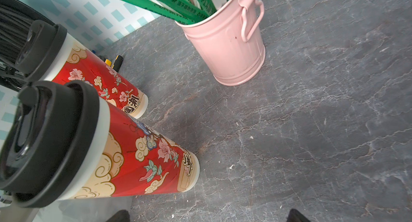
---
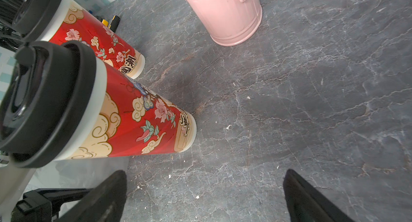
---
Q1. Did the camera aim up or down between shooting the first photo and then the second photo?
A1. down

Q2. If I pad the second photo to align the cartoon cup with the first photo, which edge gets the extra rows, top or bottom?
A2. top

